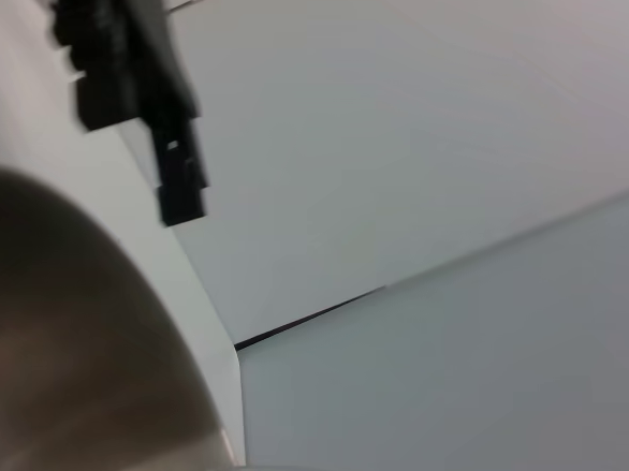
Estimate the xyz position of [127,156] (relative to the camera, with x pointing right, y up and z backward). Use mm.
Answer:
(-209, 89, -730)

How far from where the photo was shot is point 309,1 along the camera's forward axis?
0.70 metres

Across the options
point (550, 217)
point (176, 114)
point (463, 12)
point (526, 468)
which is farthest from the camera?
point (550, 217)

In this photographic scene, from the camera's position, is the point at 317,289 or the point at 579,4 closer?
the point at 579,4

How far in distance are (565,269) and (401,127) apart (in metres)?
0.25

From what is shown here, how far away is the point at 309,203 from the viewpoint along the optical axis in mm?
794

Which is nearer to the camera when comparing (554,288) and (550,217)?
(554,288)

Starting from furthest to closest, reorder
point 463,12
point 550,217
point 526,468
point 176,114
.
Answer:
point 550,217 > point 463,12 > point 526,468 > point 176,114

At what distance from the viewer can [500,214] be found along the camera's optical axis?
0.83m

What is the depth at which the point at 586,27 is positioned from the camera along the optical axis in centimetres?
74.4

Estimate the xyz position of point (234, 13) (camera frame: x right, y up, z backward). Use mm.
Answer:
(-85, 238, -700)

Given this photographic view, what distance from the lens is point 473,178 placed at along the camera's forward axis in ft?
2.64

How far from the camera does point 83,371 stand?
0.864 feet

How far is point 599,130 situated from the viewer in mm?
795

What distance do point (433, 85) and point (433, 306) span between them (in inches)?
10.29

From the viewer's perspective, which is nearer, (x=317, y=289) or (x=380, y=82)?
(x=380, y=82)

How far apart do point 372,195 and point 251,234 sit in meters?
0.16

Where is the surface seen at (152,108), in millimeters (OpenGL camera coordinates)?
(-86, 67, -347)

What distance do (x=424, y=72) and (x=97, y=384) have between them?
580 millimetres

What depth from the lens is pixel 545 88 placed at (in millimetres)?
768

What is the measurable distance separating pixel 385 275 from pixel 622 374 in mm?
324

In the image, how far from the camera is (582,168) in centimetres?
81.2

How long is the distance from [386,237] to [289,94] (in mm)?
220
